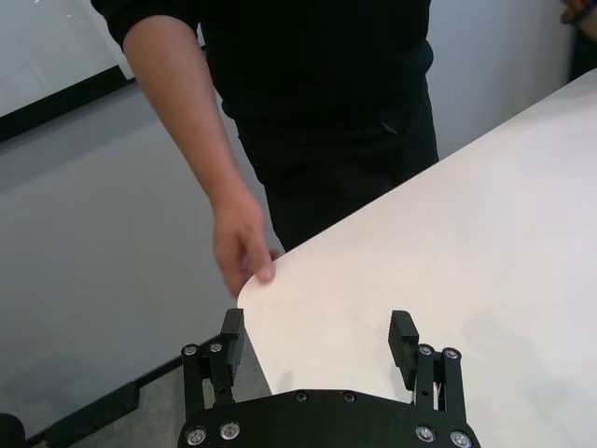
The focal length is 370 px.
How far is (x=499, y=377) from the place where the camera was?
0.202m

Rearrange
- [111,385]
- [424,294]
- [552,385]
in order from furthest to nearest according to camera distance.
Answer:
[111,385] → [424,294] → [552,385]

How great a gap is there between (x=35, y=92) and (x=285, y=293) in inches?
41.27

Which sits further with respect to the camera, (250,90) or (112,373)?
(112,373)

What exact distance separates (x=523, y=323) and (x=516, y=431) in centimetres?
6.8

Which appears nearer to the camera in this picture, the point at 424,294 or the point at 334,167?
the point at 424,294

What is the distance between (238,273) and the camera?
0.405 meters

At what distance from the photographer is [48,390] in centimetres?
138.5

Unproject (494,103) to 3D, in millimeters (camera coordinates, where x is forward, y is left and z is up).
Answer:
(1446, -800, 497)

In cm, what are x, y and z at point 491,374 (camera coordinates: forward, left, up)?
(20.6, -11.2, -8.3)

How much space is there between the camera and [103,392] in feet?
4.831

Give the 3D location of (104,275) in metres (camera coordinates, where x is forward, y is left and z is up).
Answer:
(1.271, 0.664, -0.167)

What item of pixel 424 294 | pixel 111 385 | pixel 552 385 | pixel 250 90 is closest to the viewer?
pixel 552 385

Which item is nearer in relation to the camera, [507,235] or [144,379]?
[507,235]

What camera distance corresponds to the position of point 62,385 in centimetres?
139.7

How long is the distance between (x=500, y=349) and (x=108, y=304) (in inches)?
54.16

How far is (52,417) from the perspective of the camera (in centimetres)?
144.2

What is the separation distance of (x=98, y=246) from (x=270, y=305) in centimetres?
108.0

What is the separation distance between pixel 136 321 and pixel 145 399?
0.312 meters

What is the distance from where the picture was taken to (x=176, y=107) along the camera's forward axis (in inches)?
15.62

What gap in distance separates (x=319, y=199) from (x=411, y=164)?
0.160m

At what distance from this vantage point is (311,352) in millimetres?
286

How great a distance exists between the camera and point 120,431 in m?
1.337
